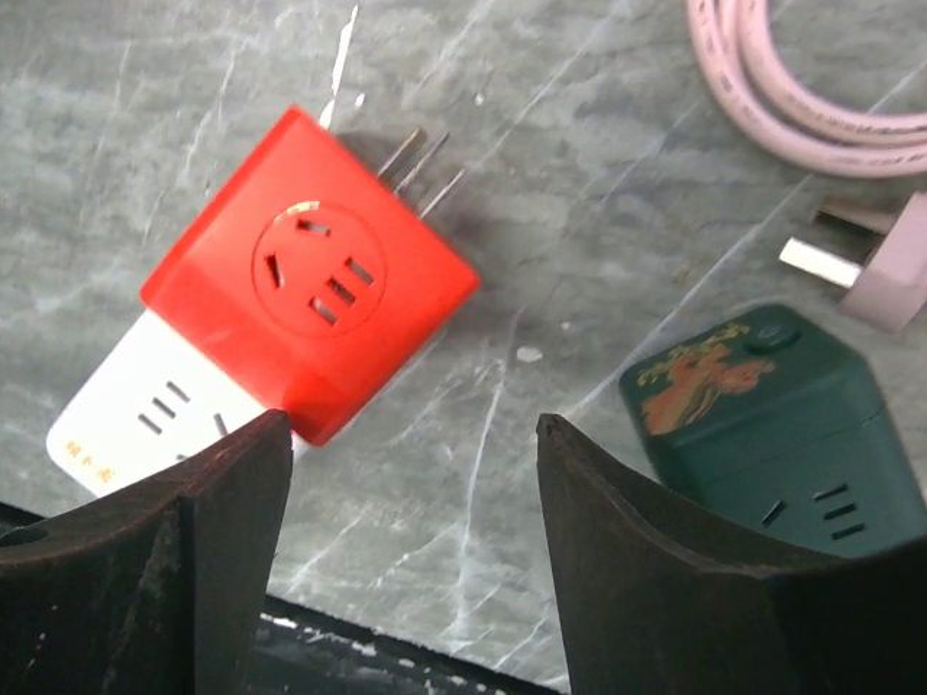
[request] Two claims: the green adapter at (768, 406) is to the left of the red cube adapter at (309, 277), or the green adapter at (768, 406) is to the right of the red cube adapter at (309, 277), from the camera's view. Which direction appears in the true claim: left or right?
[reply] right
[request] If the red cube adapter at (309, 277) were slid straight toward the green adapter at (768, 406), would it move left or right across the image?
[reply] right
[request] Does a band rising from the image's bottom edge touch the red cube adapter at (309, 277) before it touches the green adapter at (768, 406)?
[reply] no
